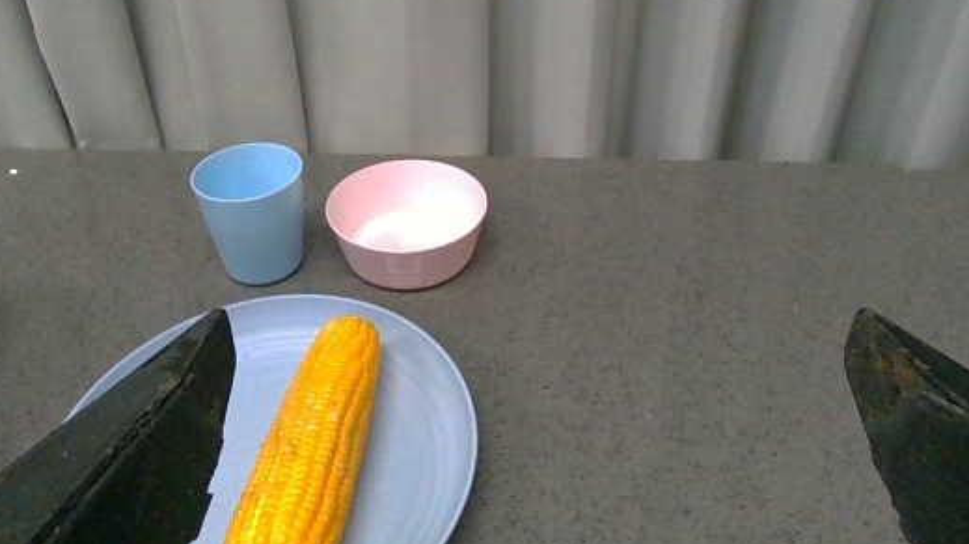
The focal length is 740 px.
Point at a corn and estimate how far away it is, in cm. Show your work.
Location: (297, 502)
Edges: (265, 440), (357, 477)
Span in the image = √((357 - 265)² + (477 - 440)²) = 99 px
True span ≈ 4.9 cm
Depth = focal length · true span / span in the image = 740 · 4.9 / 99 = 36.6 cm
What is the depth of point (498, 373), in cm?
46.6
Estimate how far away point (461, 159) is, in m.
0.700
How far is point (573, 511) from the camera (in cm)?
38.3
